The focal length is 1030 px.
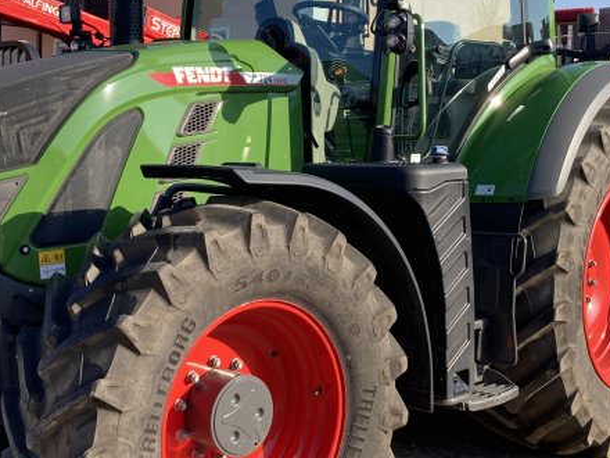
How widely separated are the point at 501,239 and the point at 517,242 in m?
0.07

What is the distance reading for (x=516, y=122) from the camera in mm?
4566

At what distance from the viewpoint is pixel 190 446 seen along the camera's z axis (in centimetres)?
328

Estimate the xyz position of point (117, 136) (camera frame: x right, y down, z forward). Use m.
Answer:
(-0.66, -0.32, 3.59)

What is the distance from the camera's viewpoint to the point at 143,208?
3.49 metres

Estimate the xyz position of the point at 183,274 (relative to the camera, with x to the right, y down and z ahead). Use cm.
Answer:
(-35, 13, 294)

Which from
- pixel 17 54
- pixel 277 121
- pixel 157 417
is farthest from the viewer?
pixel 17 54

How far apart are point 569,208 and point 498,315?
558mm

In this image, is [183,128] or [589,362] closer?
[183,128]

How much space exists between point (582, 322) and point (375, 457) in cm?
149

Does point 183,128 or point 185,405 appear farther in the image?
point 183,128

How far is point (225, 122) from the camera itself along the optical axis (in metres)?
3.91

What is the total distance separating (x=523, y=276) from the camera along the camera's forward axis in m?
4.43

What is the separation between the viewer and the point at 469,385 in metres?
4.07

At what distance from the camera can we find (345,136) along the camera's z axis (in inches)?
169

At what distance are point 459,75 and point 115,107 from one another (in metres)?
1.75

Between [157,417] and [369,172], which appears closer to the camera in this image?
[157,417]

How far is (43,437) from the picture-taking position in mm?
2811

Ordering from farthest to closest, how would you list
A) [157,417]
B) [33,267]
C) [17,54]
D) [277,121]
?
[17,54] → [277,121] → [33,267] → [157,417]

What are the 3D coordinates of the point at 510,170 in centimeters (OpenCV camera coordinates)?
(88, -25, 442)

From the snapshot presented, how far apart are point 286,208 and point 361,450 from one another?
0.85 m

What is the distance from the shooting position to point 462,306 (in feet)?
13.1

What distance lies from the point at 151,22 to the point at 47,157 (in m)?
4.55
